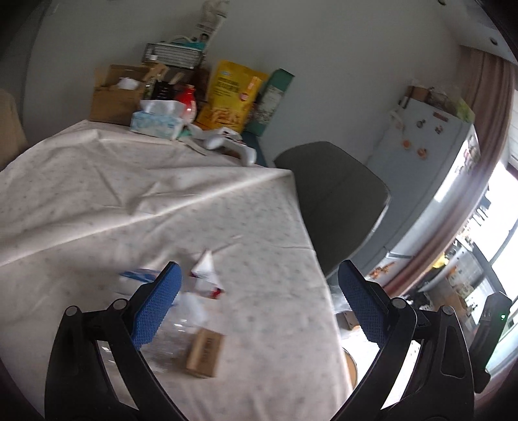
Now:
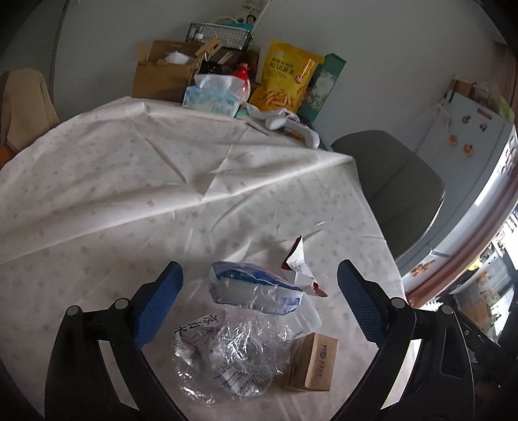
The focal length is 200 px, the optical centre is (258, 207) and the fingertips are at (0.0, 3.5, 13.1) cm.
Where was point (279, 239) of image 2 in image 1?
[192, 252]
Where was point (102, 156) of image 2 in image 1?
[59, 182]
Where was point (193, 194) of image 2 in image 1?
[124, 216]
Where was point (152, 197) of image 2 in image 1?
[94, 218]
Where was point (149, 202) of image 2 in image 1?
[91, 223]
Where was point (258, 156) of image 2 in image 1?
[186, 178]
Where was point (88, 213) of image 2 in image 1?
[48, 231]
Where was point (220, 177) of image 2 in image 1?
[148, 200]
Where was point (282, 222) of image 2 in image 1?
[197, 237]
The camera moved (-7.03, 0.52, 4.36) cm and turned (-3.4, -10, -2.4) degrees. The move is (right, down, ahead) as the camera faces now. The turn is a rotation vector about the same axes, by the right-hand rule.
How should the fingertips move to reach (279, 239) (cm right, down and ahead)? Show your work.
In image 1: (192, 252)
Lens distortion: too large to triangulate
Depth by eye: about 22.7 cm
Right of the camera = (x - centre x) * depth / focal length = (279 - 258) * 22.7 / 200 = 2.4 cm
Down from the camera = (y - centre y) * depth / focal length = (239 - 207) * 22.7 / 200 = 3.6 cm
Offset = (right, down, depth) - fingertips = (2.4, 3.6, 22.7) - (0.0, 3.5, 13.1) = (2.4, 0.1, 9.6) cm
Between the fingers? no
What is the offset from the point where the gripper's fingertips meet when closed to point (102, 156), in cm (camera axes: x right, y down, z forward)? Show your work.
In image 1: (59, 182)
Lens distortion: too large to triangulate
Depth by eye: about 21.6 cm
Right of the camera: about -22.8 cm
Down from the camera: about -7.4 cm
Offset = (right, down, depth) - fingertips = (-22.8, -7.4, 21.6) - (0.0, 3.5, 13.1) = (-22.8, -10.9, 8.5) cm
Between the fingers? no
